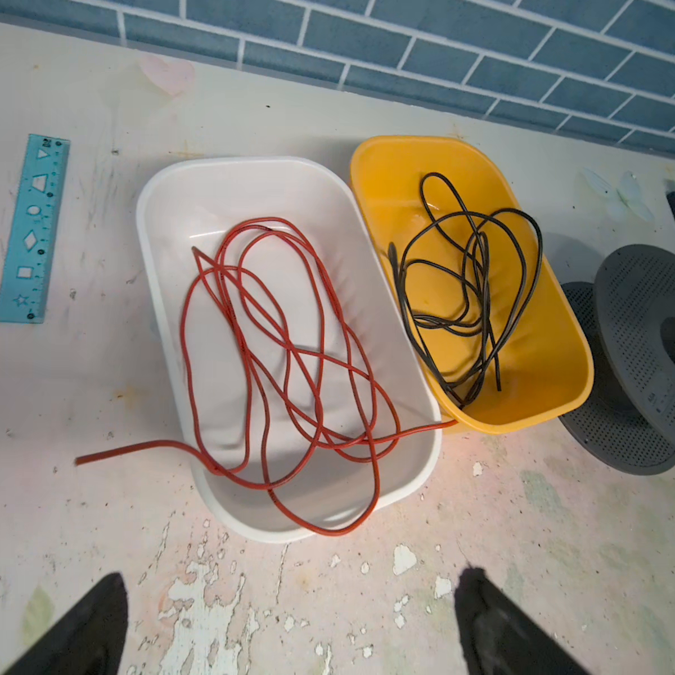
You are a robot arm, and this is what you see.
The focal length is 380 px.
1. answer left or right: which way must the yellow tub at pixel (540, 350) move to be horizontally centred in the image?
left
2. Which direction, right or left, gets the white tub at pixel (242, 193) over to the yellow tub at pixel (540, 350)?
right
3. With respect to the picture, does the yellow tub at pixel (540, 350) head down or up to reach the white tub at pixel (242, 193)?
up
